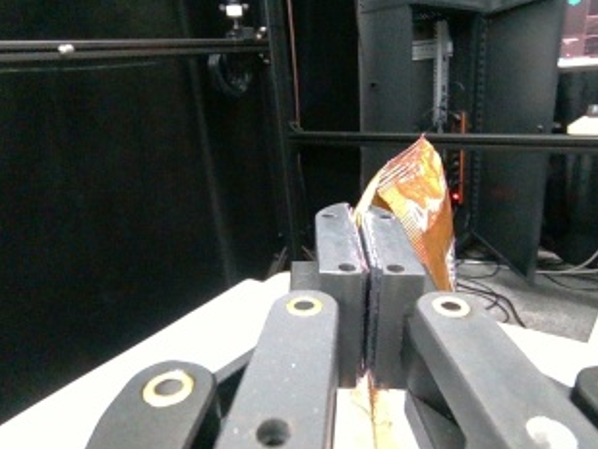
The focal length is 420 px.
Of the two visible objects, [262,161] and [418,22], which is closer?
[262,161]

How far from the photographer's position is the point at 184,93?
126.8cm

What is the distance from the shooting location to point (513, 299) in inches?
64.88

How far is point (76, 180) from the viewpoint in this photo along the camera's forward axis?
108.2 cm

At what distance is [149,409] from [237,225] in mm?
1466

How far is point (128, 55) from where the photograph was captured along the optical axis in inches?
41.29

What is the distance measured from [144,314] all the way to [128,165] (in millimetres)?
446

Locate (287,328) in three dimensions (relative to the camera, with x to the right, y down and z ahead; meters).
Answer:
(-0.002, 0.016, 0.066)

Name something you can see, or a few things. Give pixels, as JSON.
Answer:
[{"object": "packet", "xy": [420, 200]}]

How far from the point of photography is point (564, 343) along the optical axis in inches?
17.25

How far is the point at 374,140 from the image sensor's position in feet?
3.992

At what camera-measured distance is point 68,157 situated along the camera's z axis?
105.7cm

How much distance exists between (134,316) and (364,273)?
1.302m

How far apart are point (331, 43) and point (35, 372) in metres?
1.213

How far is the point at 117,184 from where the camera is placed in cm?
116.4

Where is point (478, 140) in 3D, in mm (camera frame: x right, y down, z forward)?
(446, -208, 1019)

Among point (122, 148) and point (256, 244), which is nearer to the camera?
point (122, 148)

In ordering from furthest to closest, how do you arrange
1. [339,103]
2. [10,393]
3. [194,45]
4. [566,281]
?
[566,281], [339,103], [194,45], [10,393]
